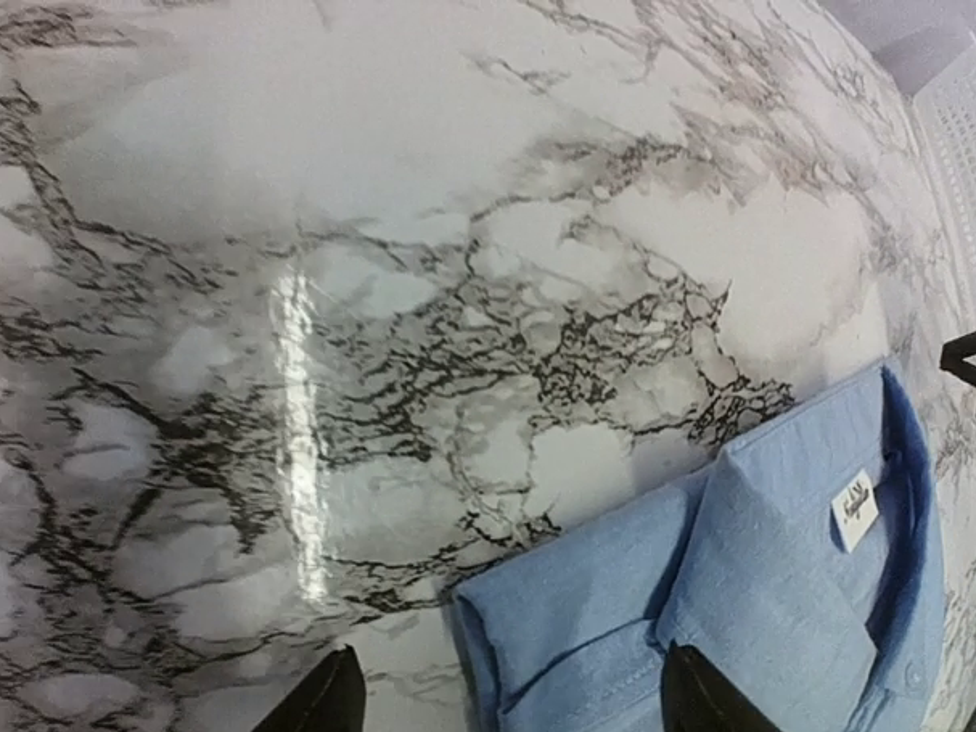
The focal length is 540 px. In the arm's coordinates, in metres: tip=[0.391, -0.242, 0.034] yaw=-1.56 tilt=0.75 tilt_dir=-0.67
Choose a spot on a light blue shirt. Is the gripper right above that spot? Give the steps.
Light blue shirt: at (727, 562)
Where the gripper would land: (477, 657)
Offset right in the image ≈ 0.055 m
Offset up in the image ≈ 0.016 m
Image right, in the arm's axes = (cos(yaw), sin(yaw)) = (cos(-1.56), sin(-1.56)) = (0.011, -1.000)
Image up, in the arm's axes = (-sin(yaw), cos(yaw)) = (1.000, 0.011)
Move = offset right * image right + offset up * image up = 0.055 * (0.011, -1.000) + 0.016 * (1.000, 0.011) = (0.017, -0.055) m
Goal = tip + move = (0.391, -0.242) + (0.017, -0.055) = (0.408, -0.297) m
Length of the move = sqrt(0.017^2 + (-0.055)^2) = 0.058 m
Lined up (within 0.02 m)? 0.058 >= 0.02, so no
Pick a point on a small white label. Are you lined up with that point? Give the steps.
Small white label: at (856, 510)
Where the gripper would land: (477, 657)
Offset right in the image ≈ 0.129 m
Offset up in the image ≈ 0.021 m
Image right, in the arm's axes = (cos(yaw), sin(yaw)) = (cos(-1.56), sin(-1.56)) = (0.011, -1.000)
Image up, in the arm's axes = (-sin(yaw), cos(yaw)) = (1.000, 0.011)
Move = offset right * image right + offset up * image up = 0.129 * (0.011, -1.000) + 0.021 * (1.000, 0.011) = (0.022, -0.129) m
Goal = tip + move = (0.391, -0.242) + (0.022, -0.129) = (0.413, -0.371) m
Length of the move = sqrt(0.022^2 + (-0.129)^2) = 0.131 m
Lined up (within 0.02 m)? 0.131 >= 0.02, so no
